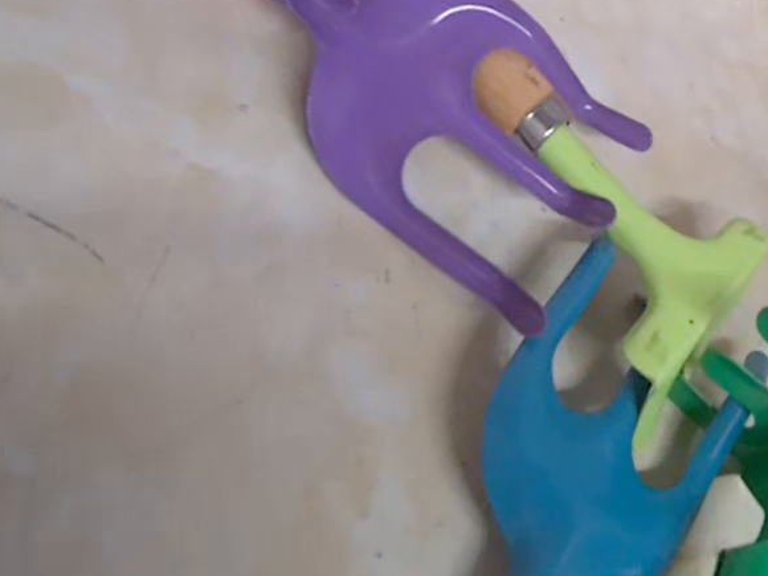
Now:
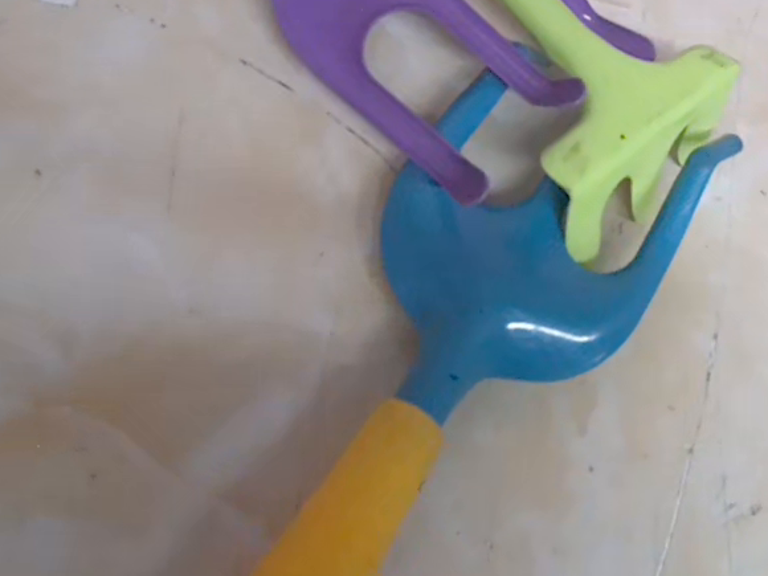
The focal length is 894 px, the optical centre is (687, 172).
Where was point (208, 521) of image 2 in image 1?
out of view
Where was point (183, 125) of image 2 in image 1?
out of view
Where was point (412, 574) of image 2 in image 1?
out of view
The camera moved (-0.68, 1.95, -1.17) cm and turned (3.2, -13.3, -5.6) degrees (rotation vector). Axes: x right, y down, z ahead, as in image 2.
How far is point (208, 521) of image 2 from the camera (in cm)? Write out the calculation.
In image 1: out of view, so can't triangulate
Depth ≈ 18.4 cm
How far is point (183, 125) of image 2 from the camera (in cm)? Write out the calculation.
In image 1: out of view, so can't triangulate
Depth ≈ 21.7 cm
